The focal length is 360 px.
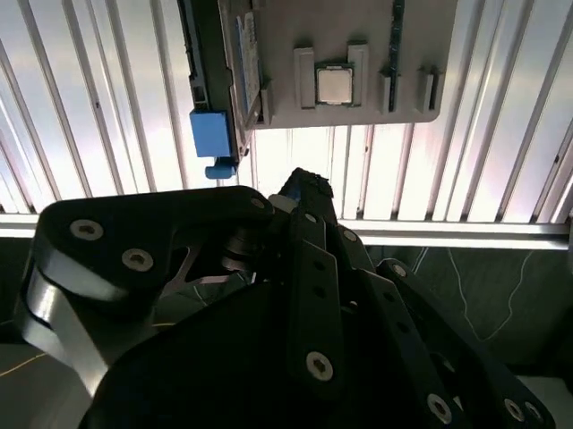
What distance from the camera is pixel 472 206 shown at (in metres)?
0.401

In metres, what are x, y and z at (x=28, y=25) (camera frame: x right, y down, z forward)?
(-0.237, -0.174, 0.325)

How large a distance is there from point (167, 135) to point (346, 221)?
22.2 cm

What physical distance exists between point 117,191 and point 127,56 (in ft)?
0.507

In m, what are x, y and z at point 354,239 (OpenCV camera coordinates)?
(0.025, 0.010, 0.128)

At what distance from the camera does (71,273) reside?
67 mm

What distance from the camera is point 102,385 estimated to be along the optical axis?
5.4 centimetres

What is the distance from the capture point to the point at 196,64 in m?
0.189

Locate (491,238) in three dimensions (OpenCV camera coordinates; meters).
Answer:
(0.247, 0.030, 0.420)

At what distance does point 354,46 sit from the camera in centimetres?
30.4

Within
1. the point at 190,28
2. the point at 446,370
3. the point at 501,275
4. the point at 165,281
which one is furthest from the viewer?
the point at 501,275

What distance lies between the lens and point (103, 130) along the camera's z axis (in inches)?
14.91

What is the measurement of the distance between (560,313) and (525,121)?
66.08 inches

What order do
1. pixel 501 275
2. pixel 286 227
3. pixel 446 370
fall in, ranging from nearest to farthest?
1. pixel 446 370
2. pixel 286 227
3. pixel 501 275

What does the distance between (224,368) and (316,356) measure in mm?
17

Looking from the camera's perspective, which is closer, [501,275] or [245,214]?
[245,214]

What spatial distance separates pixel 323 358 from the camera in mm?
66

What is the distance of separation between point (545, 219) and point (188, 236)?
1.477ft

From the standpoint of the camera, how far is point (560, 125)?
34.8 centimetres

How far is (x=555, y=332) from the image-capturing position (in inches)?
65.26

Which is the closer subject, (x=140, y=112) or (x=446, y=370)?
(x=446, y=370)

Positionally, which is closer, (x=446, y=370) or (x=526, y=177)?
(x=446, y=370)

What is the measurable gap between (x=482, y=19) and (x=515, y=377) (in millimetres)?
321
